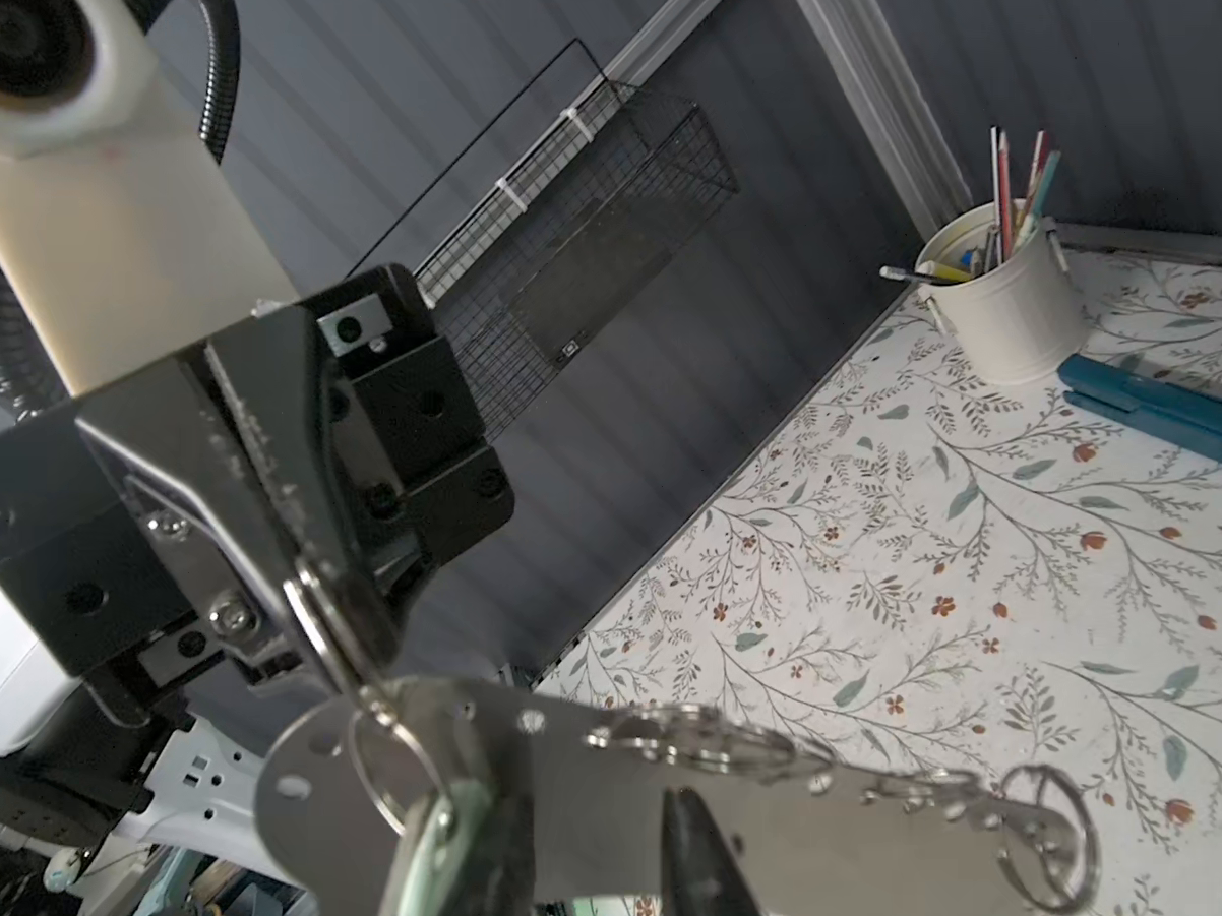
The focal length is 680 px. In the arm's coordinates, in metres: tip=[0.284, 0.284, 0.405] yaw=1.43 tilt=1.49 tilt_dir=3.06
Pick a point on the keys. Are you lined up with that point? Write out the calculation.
Keys: at (427, 855)
Where the gripper would land if lowered vertically: (589, 826)
Offset right in the image ≈ -0.006 m
Offset up in the image ≈ -0.011 m
Image right, in the arm's axes = (cos(yaw), sin(yaw)) = (cos(1.43), sin(1.43)) = (0.140, 0.990)
Image up, in the arm's axes = (-sin(yaw), cos(yaw)) = (-0.990, 0.140)
Move = offset right · image right + offset up · image up = -0.006 · (0.140, 0.990) + (-0.011) · (-0.990, 0.140) = (0.010, -0.007) m
Goal = tip + move = (0.284, 0.284) + (0.010, -0.007) = (0.294, 0.277) m
Length of the move = √(0.010² + (-0.007)²) = 0.012 m
Lined up (within 0.02 m)? 0.012 < 0.02, so yes
